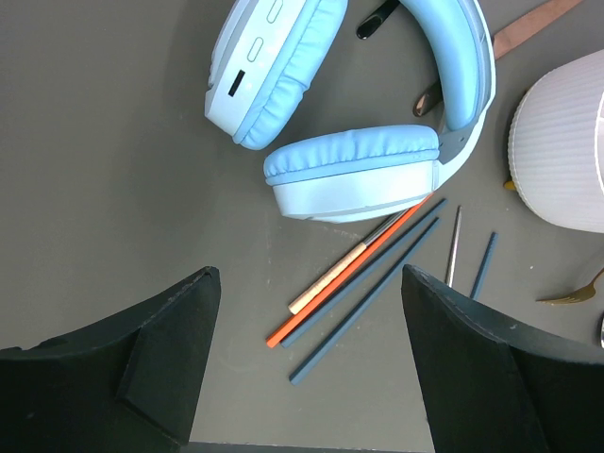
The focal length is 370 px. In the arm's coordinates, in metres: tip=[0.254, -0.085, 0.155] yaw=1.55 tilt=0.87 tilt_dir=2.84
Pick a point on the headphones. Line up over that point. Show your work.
Headphones: pixel (374, 172)
Where the gripper would land: (255, 244)
Gap right in the picture ≈ 0.053 m
Gap up in the picture ≈ 0.046 m
Picture right, in the arm's axes = (cos(yaw), sin(yaw)) = (cos(1.55), sin(1.55)) = (0.021, 1.000)
Picture up, in the arm's axes = (-sin(yaw), cos(yaw)) = (-1.000, 0.021)
Move = gap right × picture right + gap up × picture up = 0.053 × (0.021, 1.000) + 0.046 × (-1.000, 0.021) = (-0.045, 0.054) m
New position = tip + move = (0.254, -0.085) + (-0.045, 0.054) = (0.209, -0.031) m
Length of the move = √((-0.045)² + 0.054²) = 0.070 m
Already lined up (within 0.02 m)? 0.070 ≥ 0.02, so no
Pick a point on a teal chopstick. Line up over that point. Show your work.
Teal chopstick: pixel (351, 285)
Where the gripper would land: (255, 244)
Gap right in the picture ≈ 0.079 m
Gap up in the picture ≈ -0.036 m
Picture right, in the arm's axes = (cos(yaw), sin(yaw)) = (cos(1.55), sin(1.55)) = (0.021, 1.000)
Picture up, in the arm's axes = (-sin(yaw), cos(yaw)) = (-1.000, 0.021)
Move = gap right × picture right + gap up × picture up = 0.079 × (0.021, 1.000) + (-0.036) × (-1.000, 0.021) = (0.038, 0.078) m
New position = tip + move = (0.254, -0.085) + (0.038, 0.078) = (0.292, -0.007) m
Length of the move = √(0.038² + 0.078²) = 0.087 m
Already lined up (within 0.02 m)? 0.087 ≥ 0.02, so no
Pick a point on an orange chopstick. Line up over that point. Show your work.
Orange chopstick: pixel (293, 323)
Where the gripper would land: (255, 244)
Gap right in the picture ≈ 0.028 m
Gap up in the picture ≈ -0.063 m
Picture right, in the arm's axes = (cos(yaw), sin(yaw)) = (cos(1.55), sin(1.55)) = (0.021, 1.000)
Picture up, in the arm's axes = (-sin(yaw), cos(yaw)) = (-1.000, 0.021)
Move = gap right × picture right + gap up × picture up = 0.028 × (0.021, 1.000) + (-0.063) × (-1.000, 0.021) = (0.064, 0.027) m
New position = tip + move = (0.254, -0.085) + (0.064, 0.027) = (0.318, -0.058) m
Length of the move = √(0.064² + 0.027²) = 0.069 m
Already lined up (within 0.02 m)? 0.069 ≥ 0.02, so no
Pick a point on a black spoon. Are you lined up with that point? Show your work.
Black spoon: pixel (368, 27)
Where the gripper would land: (255, 244)
Gap right in the picture ≈ 0.090 m
Gap up in the picture ≈ 0.170 m
Picture right, in the arm's axes = (cos(yaw), sin(yaw)) = (cos(1.55), sin(1.55)) = (0.021, 1.000)
Picture up, in the arm's axes = (-sin(yaw), cos(yaw)) = (-1.000, 0.021)
Move = gap right × picture right + gap up × picture up = 0.090 × (0.021, 1.000) + 0.170 × (-1.000, 0.021) = (-0.168, 0.094) m
New position = tip + move = (0.254, -0.085) + (-0.168, 0.094) = (0.086, 0.009) m
Length of the move = √((-0.168)² + 0.094²) = 0.193 m
Lined up (within 0.02 m)? 0.193 ≥ 0.02, so no
